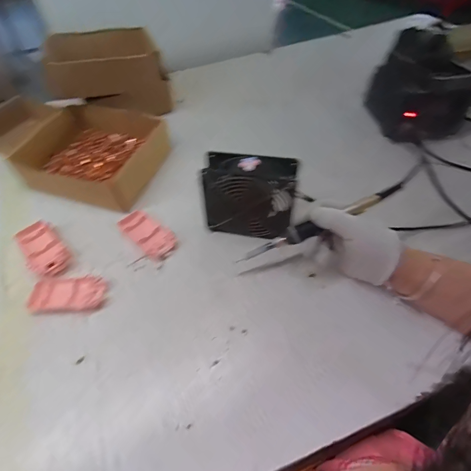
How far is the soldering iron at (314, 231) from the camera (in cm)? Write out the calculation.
Opposite edges: (249, 251), (397, 190)
True size parallel to the image plane ~ 19.4 cm
Size in pixels = sqrt((397 - 249)**2 + (251 - 190)**2) = 160 px
Focal length ~ 320 px
Distance = focal length * true size / size in pixels = 320 * 19.4 / 160 = 38.8 cm
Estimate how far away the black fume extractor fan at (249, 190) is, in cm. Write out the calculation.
Opposite edges: (201, 184), (297, 184)
True size parallel to the image plane ~ 13.0 cm
Size in pixels = 297 - 201 = 96 px
Distance = focal length * true size / size in pixels = 320 * 13.0 / 96 = 43.3 cm
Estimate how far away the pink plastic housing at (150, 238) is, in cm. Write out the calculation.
Opposite edges: (126, 215), (168, 255)
True size parallel to the image plane ~ 8.7 cm
Size in pixels = sqrt((168 - 126)**2 + (255 - 215)**2) = 58 px
Distance = focal length * true size / size in pixels = 320 * 8.7 / 58 = 48.0 cm
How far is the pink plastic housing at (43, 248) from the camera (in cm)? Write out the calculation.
Opposite edges: (29, 225), (58, 274)
True size parallel to the image plane ~ 8.3 cm
Size in pixels = sqrt((58 - 29)**2 + (274 - 225)**2) = 57 px
Distance = focal length * true size / size in pixels = 320 * 8.3 / 57 = 46.6 cm
